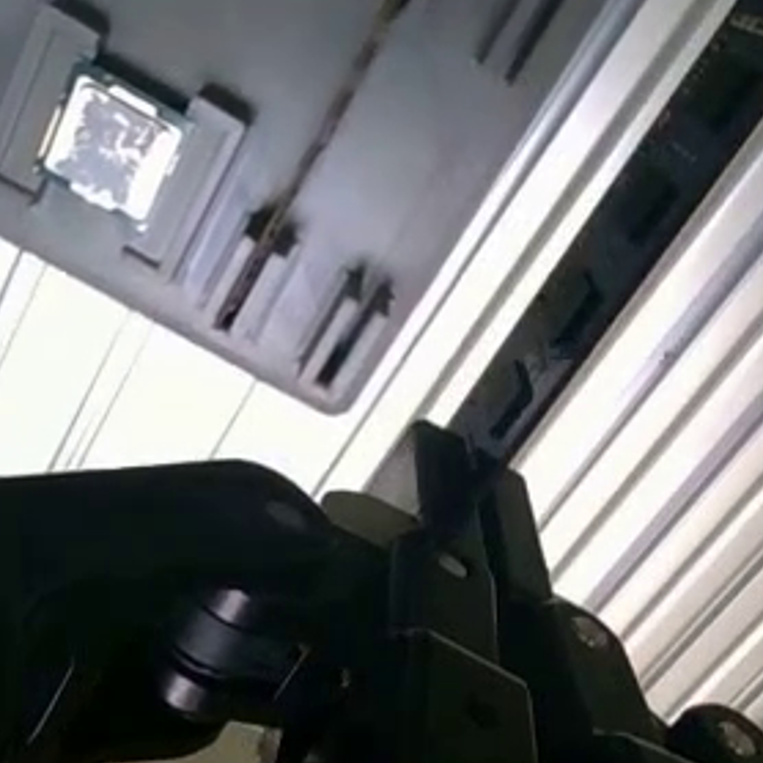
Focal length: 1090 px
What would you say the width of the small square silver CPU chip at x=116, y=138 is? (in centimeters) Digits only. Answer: 4
